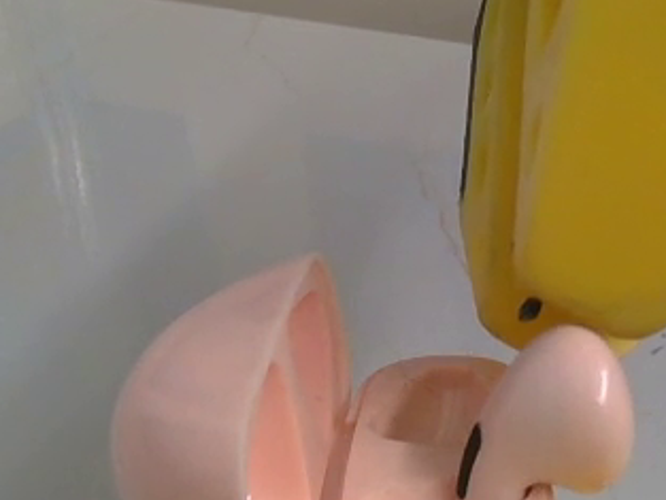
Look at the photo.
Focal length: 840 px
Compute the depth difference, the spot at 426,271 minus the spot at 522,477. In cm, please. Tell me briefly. Around 29.0 cm deeper.
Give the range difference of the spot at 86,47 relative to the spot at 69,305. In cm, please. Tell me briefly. Approximately 22.4 cm.
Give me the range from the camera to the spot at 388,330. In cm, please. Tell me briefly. Looks like 32.9 cm.
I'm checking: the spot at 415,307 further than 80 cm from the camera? no
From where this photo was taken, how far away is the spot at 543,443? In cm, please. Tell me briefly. About 6.9 cm.
